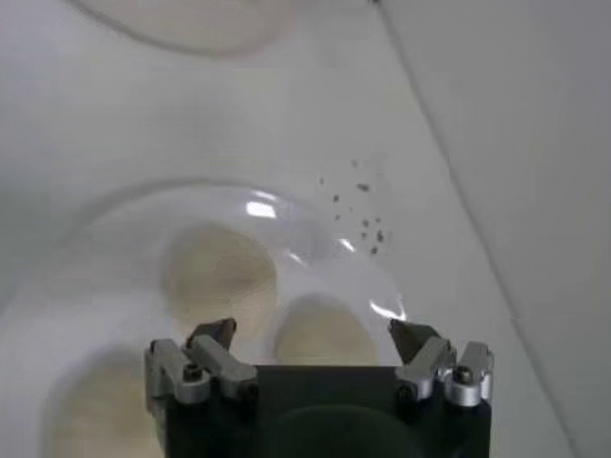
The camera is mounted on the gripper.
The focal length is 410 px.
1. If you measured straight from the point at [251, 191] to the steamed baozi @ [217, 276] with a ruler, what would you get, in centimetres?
Around 7.6 centimetres, point to point.
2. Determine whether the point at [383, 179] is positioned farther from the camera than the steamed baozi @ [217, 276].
yes
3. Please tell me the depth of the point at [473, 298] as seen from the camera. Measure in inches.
Depth: 16.4 inches.
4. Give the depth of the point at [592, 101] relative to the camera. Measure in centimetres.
37.2 centimetres, roughly.
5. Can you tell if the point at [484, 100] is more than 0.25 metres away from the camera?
yes
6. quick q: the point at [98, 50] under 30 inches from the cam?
yes
